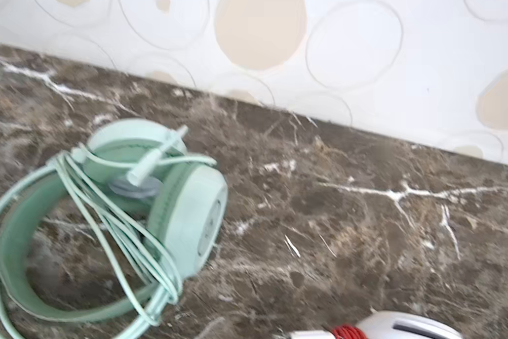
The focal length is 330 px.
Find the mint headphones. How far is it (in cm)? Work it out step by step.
Pixel: (132, 176)
Edges: (45, 166), (156, 324)
Size in the image = sqrt((156 - 45)^2 + (324 - 166)^2) = 193 px
Real size: about 17.4 cm
Depth = focal length * real size / size in the image = 330 * 17.4 / 193 = 29.8 cm
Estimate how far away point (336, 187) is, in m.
0.414
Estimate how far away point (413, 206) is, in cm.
41.8
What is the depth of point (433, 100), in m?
0.422
